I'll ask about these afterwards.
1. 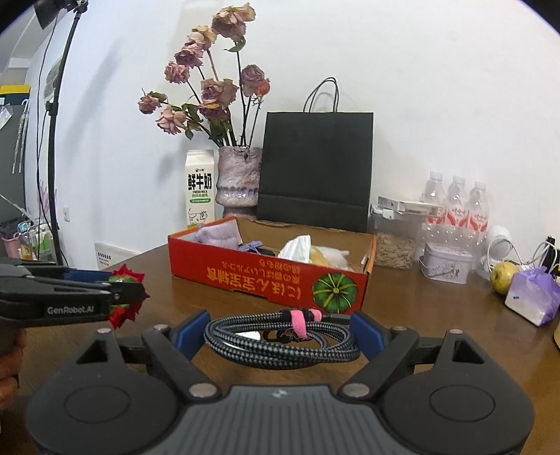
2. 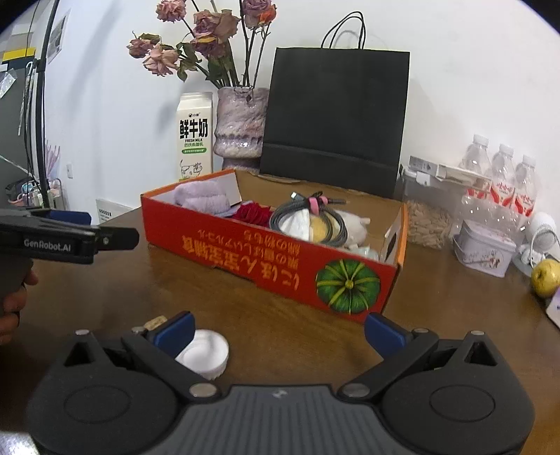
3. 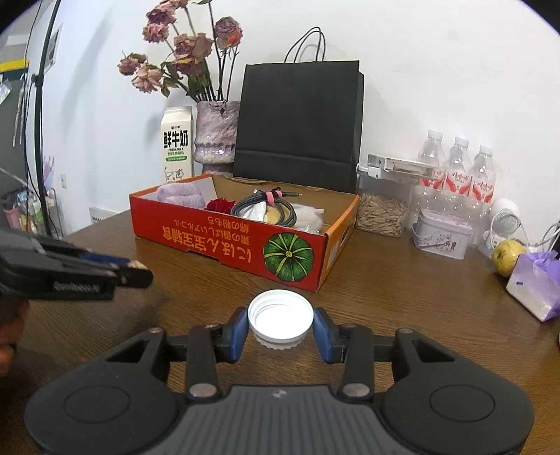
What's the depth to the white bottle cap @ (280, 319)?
roughly 14.0 cm
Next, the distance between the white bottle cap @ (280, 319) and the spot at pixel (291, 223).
roughly 21.1 cm
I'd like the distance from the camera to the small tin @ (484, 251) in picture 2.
roughly 33.1 cm
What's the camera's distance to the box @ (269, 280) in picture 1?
roughly 35.5 cm
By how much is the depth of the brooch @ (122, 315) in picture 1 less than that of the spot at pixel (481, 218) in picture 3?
22.6 cm
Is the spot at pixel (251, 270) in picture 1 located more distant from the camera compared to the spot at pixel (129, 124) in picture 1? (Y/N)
N
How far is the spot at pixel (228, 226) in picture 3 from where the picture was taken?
roughly 29.6 cm
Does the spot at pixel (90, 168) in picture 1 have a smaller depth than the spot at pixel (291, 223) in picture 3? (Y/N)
N
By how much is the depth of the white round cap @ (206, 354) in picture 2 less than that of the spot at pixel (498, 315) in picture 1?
15.2 cm
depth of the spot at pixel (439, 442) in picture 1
roughly 3.3 cm
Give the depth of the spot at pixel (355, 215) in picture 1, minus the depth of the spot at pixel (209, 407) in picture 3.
46.9 cm
